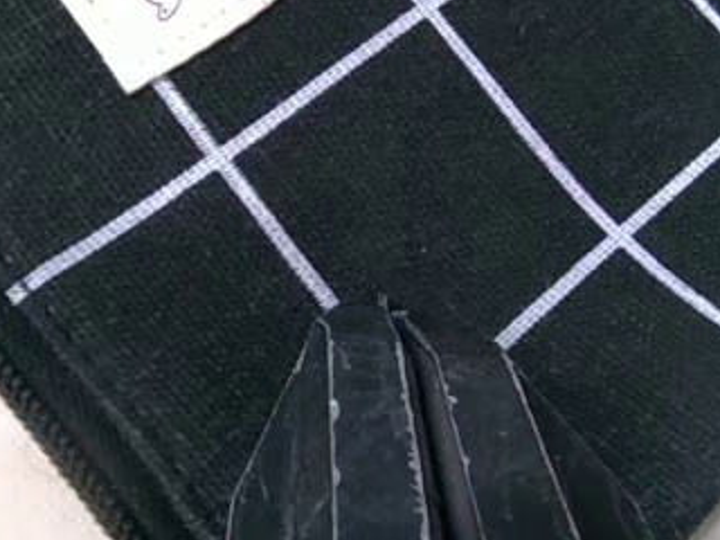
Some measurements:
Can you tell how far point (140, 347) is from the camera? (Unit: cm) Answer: In camera coordinates, point (140, 347) has a depth of 9.5 cm.
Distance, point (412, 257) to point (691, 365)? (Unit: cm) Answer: The Euclidean distance from point (412, 257) to point (691, 365) measures 3.7 cm.
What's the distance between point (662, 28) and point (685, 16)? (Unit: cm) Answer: As the crow flies, point (662, 28) to point (685, 16) is 0.5 cm.
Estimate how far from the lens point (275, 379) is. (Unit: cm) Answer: The picture puts point (275, 379) at a depth of 10.0 cm.
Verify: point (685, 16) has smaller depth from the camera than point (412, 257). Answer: no
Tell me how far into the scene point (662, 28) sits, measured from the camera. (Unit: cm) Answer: The z-distance from the camera to point (662, 28) is 12.9 cm.
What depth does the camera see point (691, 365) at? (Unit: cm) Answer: Relative to the camera, point (691, 365) sits at a depth of 11.2 cm.
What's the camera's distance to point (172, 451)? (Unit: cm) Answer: The z-distance from the camera to point (172, 451) is 9.3 cm.
